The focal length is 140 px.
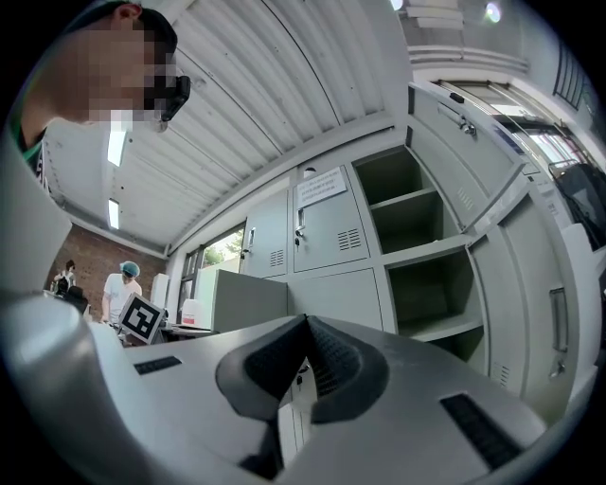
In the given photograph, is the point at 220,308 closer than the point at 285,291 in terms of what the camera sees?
Yes

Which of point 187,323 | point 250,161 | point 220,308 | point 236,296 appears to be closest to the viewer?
point 220,308

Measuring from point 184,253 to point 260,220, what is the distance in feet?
12.665

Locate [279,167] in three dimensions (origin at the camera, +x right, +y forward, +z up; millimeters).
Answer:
(-305, 1497, 896)

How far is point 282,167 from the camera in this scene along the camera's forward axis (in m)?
1.497

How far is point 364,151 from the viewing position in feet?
3.705

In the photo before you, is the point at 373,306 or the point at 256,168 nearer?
the point at 373,306

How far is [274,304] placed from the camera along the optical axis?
0.421m

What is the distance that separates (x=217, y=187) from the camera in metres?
1.857

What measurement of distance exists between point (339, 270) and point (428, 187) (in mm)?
521

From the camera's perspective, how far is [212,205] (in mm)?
2153

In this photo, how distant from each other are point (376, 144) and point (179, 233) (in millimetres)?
4222

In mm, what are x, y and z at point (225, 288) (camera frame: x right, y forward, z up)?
(-191, 306, -101)

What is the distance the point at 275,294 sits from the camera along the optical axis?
437 millimetres

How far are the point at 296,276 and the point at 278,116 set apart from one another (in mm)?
1548

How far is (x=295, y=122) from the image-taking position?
3.947 ft

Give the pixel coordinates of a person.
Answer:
(122, 284)

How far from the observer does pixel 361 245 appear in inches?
16.36
